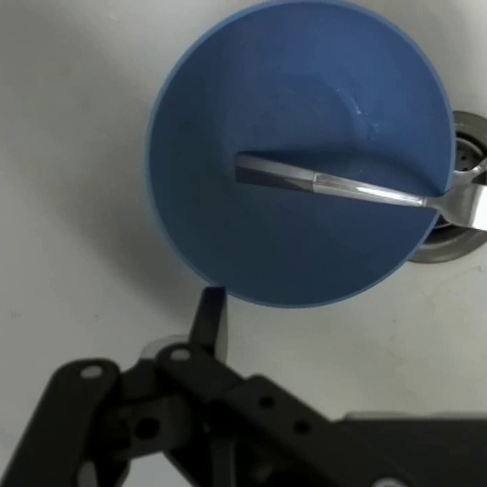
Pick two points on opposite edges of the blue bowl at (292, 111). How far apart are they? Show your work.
True size ≈ 16.4 cm
Opposite edges: (147, 154), (454, 154)
Size in pixels = 454 - 147 = 307 px
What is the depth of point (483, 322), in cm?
39.4
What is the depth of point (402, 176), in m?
0.309
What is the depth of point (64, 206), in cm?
29.1
